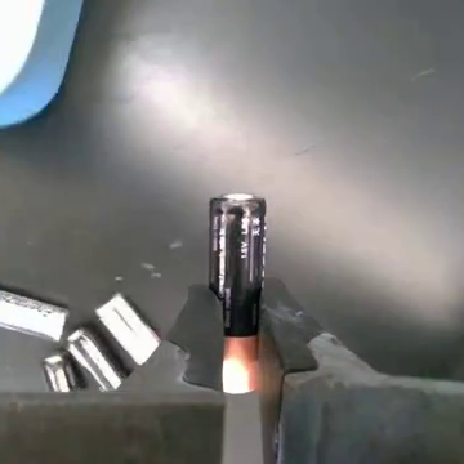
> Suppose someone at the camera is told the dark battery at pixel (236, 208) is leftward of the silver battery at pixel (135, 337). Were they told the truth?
no
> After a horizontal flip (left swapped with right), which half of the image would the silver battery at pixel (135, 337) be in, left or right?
right
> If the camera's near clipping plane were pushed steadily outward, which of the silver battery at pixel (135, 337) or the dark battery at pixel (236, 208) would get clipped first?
the dark battery
